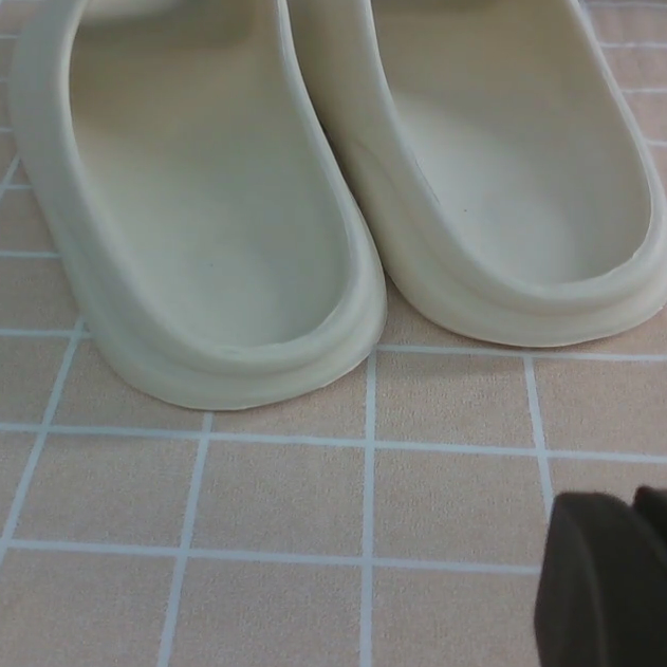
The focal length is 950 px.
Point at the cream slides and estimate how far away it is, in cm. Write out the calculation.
Pixel: (225, 171)
Edge pixels: (49, 227), (322, 131)
Span in the image = sqrt((322 - 49)^2 + (227 - 131)^2) = 289 px
Real span: about 9.5 cm
Distance = focal length * real span / span in the image = 950 * 9.5 / 289 = 31.2 cm
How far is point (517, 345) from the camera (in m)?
0.30
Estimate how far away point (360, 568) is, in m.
0.24
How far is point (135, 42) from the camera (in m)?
0.38
